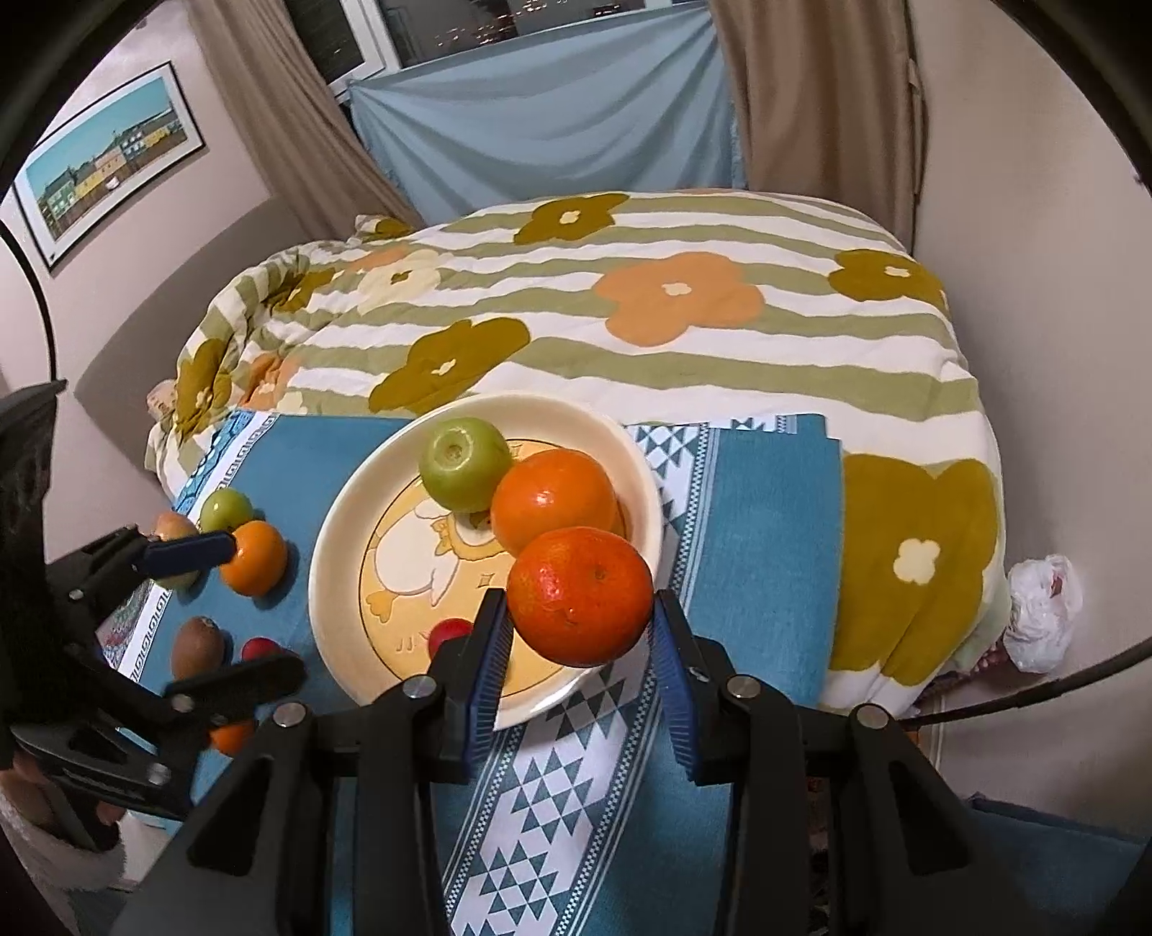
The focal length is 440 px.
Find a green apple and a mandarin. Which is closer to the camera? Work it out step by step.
Green apple: at (465, 465), depth ≈ 22.1 cm
Mandarin: at (580, 596), depth ≈ 10.4 cm
Compare the depths: 10.4 < 22.1
Closer: mandarin
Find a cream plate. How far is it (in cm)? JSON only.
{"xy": [339, 548], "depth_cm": 23.9}
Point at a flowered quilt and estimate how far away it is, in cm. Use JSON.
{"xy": [649, 317], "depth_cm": 64.2}
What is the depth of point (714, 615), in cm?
19.0
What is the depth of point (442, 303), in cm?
84.9
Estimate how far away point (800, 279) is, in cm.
62.1
